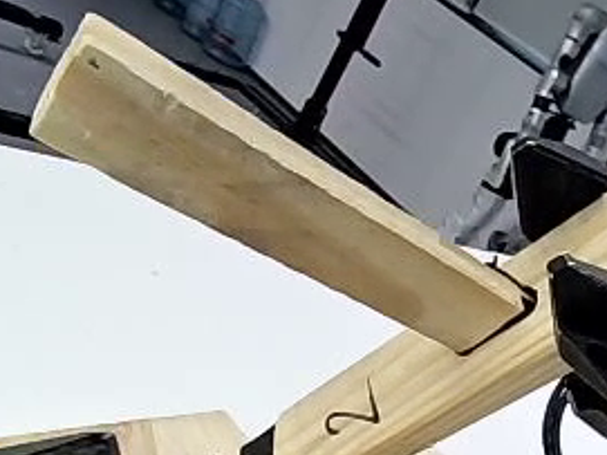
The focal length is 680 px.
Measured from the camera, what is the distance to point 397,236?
17.4 centimetres

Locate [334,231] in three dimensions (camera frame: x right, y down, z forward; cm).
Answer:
(0.8, 0.1, 17.3)

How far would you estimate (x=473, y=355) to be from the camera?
0.19 meters

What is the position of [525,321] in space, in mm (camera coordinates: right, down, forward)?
(61, 25, 183)

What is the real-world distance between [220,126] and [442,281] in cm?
6.6

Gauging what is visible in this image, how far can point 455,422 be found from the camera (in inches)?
7.89

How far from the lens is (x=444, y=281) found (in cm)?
18.0

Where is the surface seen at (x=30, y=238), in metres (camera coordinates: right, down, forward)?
(-0.150, 0.011, 0.429)

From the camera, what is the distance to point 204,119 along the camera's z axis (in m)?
0.16

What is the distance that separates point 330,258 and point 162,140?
46 mm

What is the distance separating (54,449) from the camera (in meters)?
0.09

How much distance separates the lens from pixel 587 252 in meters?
0.18

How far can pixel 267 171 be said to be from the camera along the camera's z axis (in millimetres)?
164

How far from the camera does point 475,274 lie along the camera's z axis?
0.588 ft
